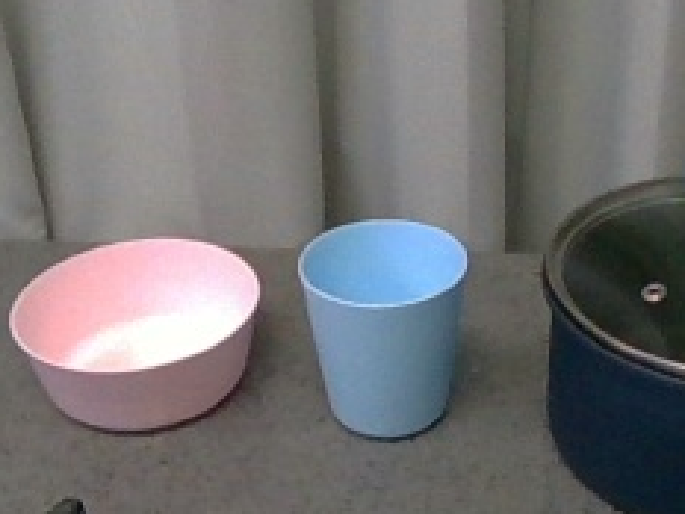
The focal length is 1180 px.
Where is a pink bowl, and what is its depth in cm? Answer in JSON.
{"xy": [131, 329], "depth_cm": 62.4}
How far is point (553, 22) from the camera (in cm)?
69.0
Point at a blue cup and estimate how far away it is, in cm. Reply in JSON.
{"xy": [379, 373], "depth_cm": 53.5}
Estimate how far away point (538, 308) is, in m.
0.673
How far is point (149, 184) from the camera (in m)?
0.704
